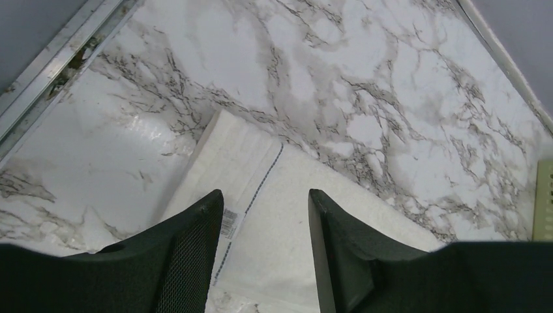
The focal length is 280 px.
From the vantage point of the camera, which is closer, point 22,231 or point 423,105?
point 22,231

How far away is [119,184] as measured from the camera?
0.779 ft

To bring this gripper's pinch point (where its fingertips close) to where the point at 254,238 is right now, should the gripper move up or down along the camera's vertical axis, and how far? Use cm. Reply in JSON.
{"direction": "down", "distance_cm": 6.1}

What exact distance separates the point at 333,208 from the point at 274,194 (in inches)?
7.29

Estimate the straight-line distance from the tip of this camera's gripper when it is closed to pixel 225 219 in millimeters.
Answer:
139

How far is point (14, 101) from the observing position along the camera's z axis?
0.736 ft

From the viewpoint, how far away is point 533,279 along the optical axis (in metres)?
0.031

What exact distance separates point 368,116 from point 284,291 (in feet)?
0.737

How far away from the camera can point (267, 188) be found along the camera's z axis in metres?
0.292

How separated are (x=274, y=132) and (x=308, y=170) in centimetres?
5.5

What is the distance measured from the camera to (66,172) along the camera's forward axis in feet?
0.730

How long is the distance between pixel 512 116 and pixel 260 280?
498 millimetres

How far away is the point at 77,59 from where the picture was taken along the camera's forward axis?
0.241 metres

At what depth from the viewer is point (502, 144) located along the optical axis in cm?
46.4

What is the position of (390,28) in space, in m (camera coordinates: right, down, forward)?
(0.143, -0.169, 0.361)

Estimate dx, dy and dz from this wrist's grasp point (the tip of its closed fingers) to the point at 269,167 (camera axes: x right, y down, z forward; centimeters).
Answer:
(-0.3, -1.1, 14.2)

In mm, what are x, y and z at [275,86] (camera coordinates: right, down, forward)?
(-4, -77, 296)

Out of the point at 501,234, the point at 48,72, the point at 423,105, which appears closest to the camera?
the point at 48,72

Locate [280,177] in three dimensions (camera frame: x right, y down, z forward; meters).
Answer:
(0.002, 0.018, 0.298)

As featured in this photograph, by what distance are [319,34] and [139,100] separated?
20.3cm

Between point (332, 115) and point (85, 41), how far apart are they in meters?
0.249

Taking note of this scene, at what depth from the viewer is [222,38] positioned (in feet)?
0.893

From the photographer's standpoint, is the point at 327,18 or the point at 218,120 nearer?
the point at 218,120

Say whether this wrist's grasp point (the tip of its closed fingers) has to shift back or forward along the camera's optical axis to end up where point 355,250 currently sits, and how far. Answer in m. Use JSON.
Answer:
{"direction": "back", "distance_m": 0.078}

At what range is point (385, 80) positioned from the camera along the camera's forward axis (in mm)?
358

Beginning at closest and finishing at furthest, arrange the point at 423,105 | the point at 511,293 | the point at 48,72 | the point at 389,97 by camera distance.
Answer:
1. the point at 511,293
2. the point at 48,72
3. the point at 389,97
4. the point at 423,105

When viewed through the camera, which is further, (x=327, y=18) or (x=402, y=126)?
(x=402, y=126)
